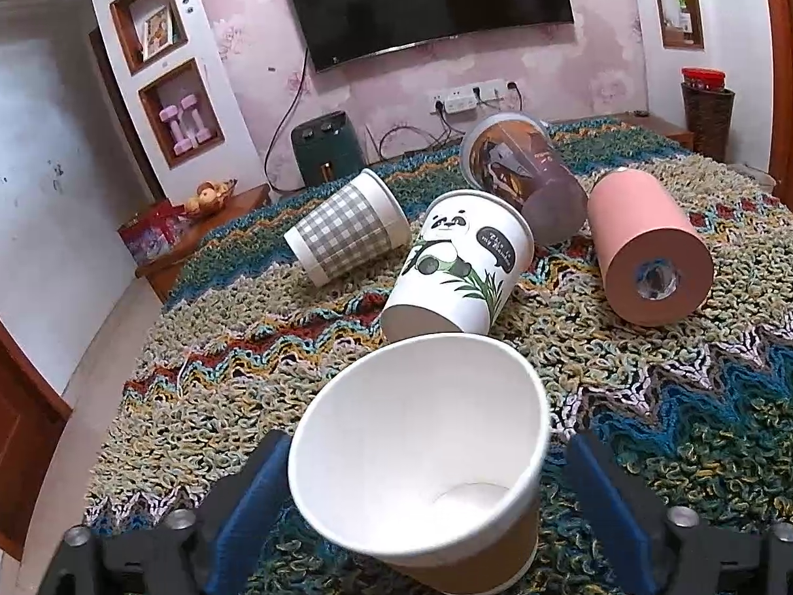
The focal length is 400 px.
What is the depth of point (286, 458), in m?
0.101
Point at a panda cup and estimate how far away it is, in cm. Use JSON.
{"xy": [459, 269], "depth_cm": 19.5}
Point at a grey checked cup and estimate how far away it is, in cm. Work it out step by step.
Position in the image: (343, 235)
Opposite edges: (298, 260), (396, 200)
Span in pixels = √((396 − 298)² + (260 − 200)²) = 115 px
Actual span ≈ 8.6 cm
Distance = focal length × actual span ÷ span in pixels = 400 × 8.6 ÷ 115 = 29.9 cm
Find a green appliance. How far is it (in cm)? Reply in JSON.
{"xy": [325, 149], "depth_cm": 123.6}
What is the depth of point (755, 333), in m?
0.182
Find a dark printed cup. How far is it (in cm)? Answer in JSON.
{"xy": [517, 179], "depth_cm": 26.9}
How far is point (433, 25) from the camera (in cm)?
121.9
